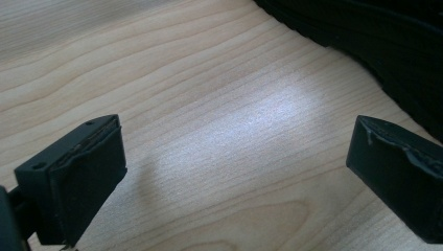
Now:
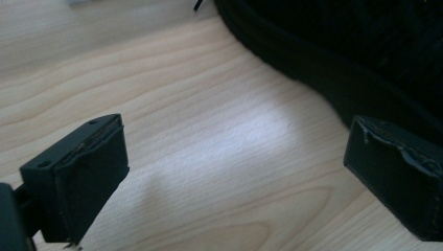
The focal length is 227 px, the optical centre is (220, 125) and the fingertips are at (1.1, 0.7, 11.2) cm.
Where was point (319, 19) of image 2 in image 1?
out of view
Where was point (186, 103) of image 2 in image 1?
[208, 75]
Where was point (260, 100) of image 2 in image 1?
[289, 70]
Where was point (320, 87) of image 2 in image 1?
[356, 51]
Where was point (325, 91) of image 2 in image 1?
[363, 56]
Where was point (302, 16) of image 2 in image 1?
out of view
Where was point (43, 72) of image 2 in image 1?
[53, 49]
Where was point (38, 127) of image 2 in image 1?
[52, 106]
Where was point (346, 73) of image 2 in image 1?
[394, 29]
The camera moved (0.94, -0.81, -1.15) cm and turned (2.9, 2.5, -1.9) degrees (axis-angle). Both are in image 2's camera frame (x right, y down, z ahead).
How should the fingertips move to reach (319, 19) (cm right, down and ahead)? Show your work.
In image 1: out of view, so can't triangulate
Depth by eye ≈ 11.8 cm
Right of the camera = (x - centre x) * depth / focal length = (319 - 220) * 11.8 / 227 = 5.1 cm
Down from the camera = (y - centre y) * depth / focal length = (19 - 125) * 11.8 / 227 = -5.5 cm
Offset = (right, down, depth) - fingertips = (5.1, -5.5, 11.8) - (1.1, 0.7, 11.2) = (4.0, -6.2, 0.6) cm
Would closing now pinch that exact spot? no
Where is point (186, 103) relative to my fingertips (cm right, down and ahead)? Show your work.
In image 1: (208, 75)
Lens distortion: small
Corrected for the turn = (208, 75) rotated by (-2.9, -2.5, 1.9) degrees = (200, 86)
Disparity in y = 86 - 103 = -17 px
Pixels from centre = 86 - 125 = -39 px
Depth = (focal length * move down - pixels from centre * move ahead) / disparity = (227 * (-0.81) - (-39) * (-1.15)) / (-17) = (-183.87 - 44.85) / (-17) = -228.72 / (-17) = 13.5 cm
Right of the camera = (x - centre x) * depth / focal length = (186 - 220) * 13.5 / 227 = -2.0 cm
Down from the camera = (y - centre y) * depth / focal length = (103 - 125) * 13.5 / 227 = -1.3 cm
Offset = (right, down, depth) - fingertips = (-2.0, -1.3, 13.5) - (1.1, 0.7, 11.2) = (-3.1, -2.0, 2.3) cm
Would closing now pinch that exact spot? no
